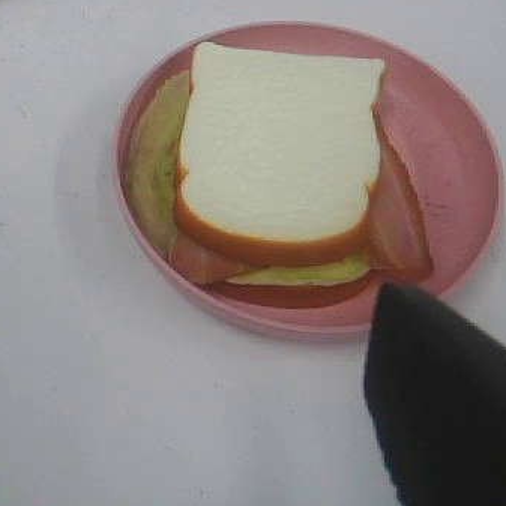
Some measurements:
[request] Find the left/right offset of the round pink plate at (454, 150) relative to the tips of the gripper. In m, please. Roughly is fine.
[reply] right by 0.18 m
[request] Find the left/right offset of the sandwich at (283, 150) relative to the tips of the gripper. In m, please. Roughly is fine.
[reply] right by 0.07 m
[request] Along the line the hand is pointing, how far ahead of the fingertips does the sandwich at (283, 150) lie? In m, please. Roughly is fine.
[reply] 0.25 m
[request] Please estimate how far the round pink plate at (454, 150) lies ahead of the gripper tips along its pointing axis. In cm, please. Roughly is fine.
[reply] 30 cm
